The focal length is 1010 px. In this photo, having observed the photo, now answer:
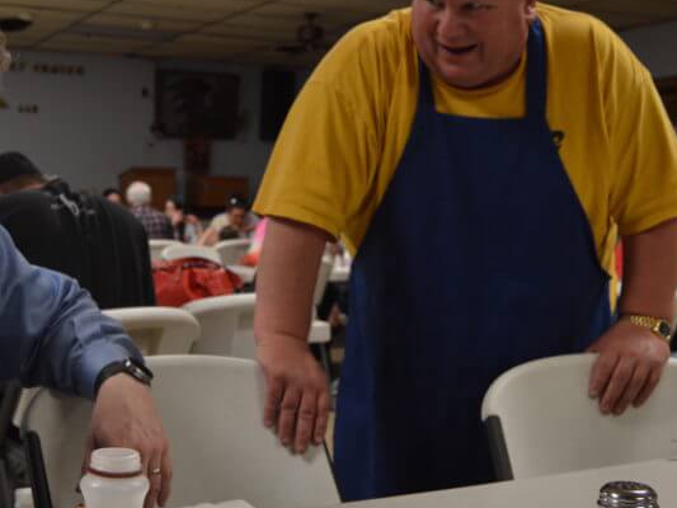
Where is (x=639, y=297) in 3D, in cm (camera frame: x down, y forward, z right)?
(8, 198, 57)

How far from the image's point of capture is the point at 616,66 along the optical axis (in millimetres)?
1982

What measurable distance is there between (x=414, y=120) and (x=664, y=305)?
59 centimetres

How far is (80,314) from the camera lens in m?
1.62

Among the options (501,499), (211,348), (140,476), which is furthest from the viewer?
(211,348)

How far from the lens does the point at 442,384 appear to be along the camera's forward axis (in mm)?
1983

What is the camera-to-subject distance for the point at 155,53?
39.6ft

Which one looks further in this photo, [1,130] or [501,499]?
[1,130]

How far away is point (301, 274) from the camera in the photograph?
1789 mm

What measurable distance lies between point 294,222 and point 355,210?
0.15 meters

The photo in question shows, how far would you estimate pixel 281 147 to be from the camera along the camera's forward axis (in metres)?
1.85

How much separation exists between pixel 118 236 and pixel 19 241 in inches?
13.6

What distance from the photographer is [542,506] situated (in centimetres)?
144

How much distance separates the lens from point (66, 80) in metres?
12.1

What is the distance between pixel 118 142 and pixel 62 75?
1.09 meters

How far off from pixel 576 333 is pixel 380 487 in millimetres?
488

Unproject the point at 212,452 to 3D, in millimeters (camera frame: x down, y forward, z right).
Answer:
(319, 1620, -203)

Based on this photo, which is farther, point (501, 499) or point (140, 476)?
point (501, 499)

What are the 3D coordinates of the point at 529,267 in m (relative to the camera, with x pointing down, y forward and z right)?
(0.02, 1.95, 0.36)

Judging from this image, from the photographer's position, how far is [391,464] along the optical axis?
2.02 metres

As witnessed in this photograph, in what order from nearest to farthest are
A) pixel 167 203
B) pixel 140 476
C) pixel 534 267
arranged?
1. pixel 140 476
2. pixel 534 267
3. pixel 167 203

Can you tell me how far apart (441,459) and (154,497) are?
0.77 m
